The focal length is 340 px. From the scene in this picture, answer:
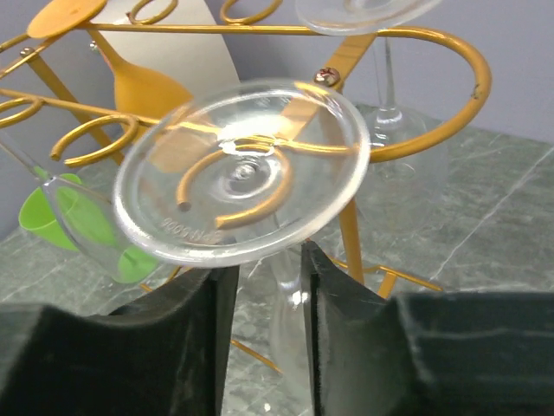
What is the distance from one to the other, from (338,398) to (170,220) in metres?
0.055

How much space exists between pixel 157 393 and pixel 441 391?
0.053 metres

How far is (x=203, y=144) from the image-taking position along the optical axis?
10.6 cm

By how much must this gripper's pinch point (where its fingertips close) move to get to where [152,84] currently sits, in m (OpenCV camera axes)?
(-0.115, -0.126, 0.156)

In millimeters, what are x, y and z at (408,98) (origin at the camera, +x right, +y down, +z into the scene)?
(204, -175, 553)

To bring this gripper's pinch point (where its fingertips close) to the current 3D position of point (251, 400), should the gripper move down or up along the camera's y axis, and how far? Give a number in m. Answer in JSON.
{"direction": "down", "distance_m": 0.199}

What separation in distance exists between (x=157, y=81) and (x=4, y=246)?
22.55 inches

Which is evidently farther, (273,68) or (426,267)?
(273,68)

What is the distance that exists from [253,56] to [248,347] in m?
0.559

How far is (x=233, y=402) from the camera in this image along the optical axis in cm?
37.9

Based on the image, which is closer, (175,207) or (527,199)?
(175,207)

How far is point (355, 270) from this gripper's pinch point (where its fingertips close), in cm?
10.4

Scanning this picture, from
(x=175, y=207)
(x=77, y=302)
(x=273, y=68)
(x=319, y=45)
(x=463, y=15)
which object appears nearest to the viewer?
(x=175, y=207)

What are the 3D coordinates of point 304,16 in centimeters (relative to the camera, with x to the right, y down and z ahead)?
(0.9, -8.4, 15.0)

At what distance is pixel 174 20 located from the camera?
499mm

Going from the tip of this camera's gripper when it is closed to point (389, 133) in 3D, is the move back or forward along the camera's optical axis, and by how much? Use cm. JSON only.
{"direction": "forward", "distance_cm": 5.7}

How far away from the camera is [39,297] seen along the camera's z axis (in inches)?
21.55

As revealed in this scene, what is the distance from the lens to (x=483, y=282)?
15.08 inches

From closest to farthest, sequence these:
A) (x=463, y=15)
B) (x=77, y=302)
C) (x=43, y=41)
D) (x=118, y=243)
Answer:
(x=43, y=41)
(x=118, y=243)
(x=463, y=15)
(x=77, y=302)

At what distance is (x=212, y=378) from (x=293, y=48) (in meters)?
0.618

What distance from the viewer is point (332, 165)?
90 mm

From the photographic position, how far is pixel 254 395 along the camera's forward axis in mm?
377

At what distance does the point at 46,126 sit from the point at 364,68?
633 mm

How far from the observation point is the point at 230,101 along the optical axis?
0.383ft

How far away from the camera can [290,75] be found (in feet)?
2.233

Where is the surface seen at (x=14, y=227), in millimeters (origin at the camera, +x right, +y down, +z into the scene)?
(-550, 45, 687)
